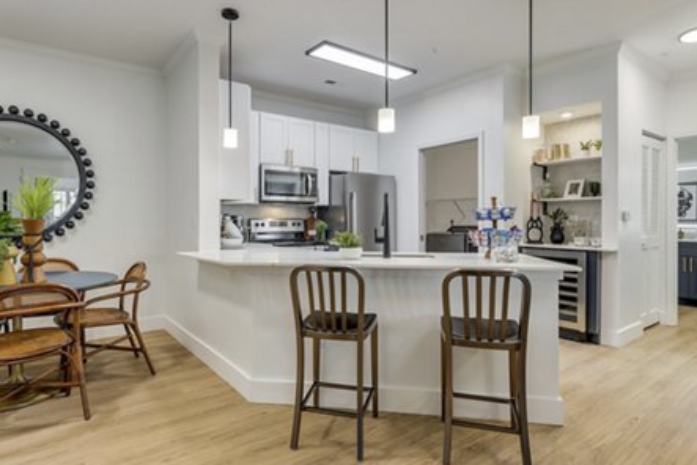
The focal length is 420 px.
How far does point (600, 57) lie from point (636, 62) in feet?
1.48

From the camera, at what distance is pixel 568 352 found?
3857 millimetres

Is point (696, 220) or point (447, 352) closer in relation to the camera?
point (447, 352)

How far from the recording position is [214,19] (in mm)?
3237

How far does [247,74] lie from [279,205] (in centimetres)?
157

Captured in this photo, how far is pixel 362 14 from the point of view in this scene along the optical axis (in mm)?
3232

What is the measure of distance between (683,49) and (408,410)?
13.8 feet

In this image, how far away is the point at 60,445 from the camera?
212 cm

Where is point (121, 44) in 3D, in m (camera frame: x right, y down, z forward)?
(-2.05, -1.70, 3.62)

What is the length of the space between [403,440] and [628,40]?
3.92 meters

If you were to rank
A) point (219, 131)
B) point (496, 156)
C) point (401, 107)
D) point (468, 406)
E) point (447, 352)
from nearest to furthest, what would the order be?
point (447, 352)
point (468, 406)
point (219, 131)
point (496, 156)
point (401, 107)

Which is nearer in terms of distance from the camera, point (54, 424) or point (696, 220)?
point (54, 424)

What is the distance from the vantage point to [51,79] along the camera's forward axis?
12.0 ft

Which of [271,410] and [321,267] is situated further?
[271,410]

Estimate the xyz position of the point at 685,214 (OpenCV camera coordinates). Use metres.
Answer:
(4.98, -0.27, 6.58)

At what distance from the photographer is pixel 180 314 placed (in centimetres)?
398

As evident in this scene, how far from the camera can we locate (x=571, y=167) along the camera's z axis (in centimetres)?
470

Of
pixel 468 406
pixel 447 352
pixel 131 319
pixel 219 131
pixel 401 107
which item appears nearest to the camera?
pixel 447 352

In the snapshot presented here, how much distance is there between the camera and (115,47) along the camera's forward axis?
3.68m

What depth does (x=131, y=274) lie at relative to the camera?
327 cm

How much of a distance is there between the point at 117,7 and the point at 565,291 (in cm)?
465

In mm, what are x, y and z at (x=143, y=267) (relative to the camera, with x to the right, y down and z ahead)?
(-1656, 284, 3267)

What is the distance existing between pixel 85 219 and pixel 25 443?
2327mm
